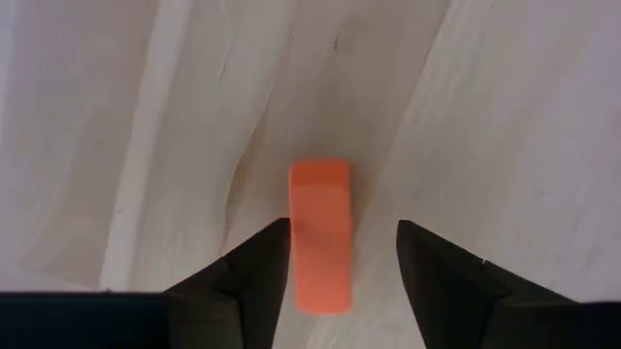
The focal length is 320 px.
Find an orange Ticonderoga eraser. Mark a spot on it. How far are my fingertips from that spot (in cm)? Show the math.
Where the fingertips would meet: at (342, 232), depth ≈ 11.0 cm
Orange Ticonderoga eraser: at (320, 195), depth ≈ 11.0 cm
Forward = object depth − fingertip depth = 11.0 − 11.0 = 0.0 cm
Right of the fingertips ≈ -0.8 cm
Down from the fingertips ≈ -1.3 cm
Straight-line distance = √(forward² + right² + down²) = √(0.0² + (-0.8)² + (-1.3)²) = 1.5 cm
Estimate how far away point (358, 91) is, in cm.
11.3
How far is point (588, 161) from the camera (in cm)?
11.5
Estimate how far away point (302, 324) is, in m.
0.135
